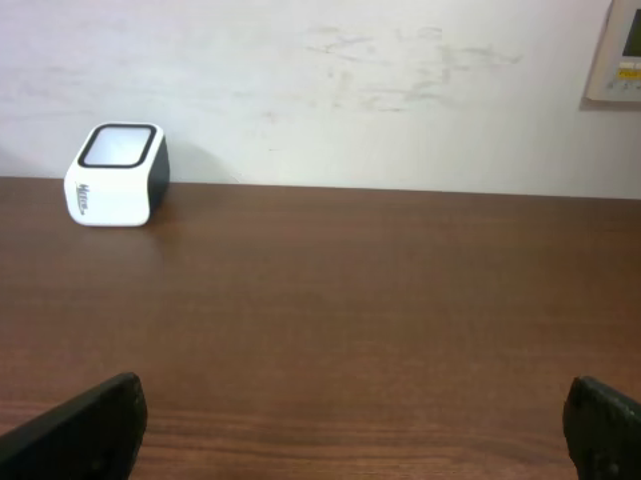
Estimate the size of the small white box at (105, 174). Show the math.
Actual span ≈ 11.2 cm
Edge pixels: (67, 174), (168, 174)
Span in the image = 168 - 67 = 101 px
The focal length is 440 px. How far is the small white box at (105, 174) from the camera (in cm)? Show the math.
Distance from the camera = focal length * actual span / span in the image = 440 * 11.2 / 101 = 48.8 cm
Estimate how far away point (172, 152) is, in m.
0.600
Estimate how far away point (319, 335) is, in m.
0.356
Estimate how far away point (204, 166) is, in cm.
61.1
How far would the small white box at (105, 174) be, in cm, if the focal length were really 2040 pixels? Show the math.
Distance from the camera = focal length * actual span / span in the image = 2040 * 11.2 / 101 = 226.2 cm
